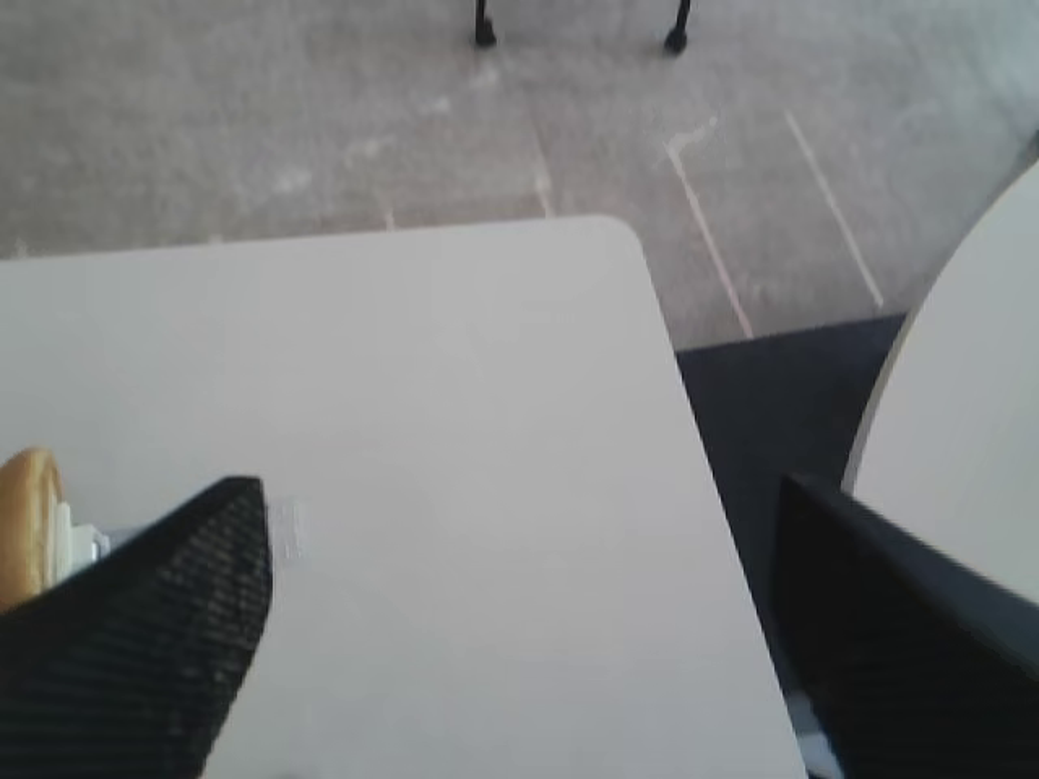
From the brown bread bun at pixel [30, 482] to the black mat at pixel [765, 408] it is 122.6 centimetres.
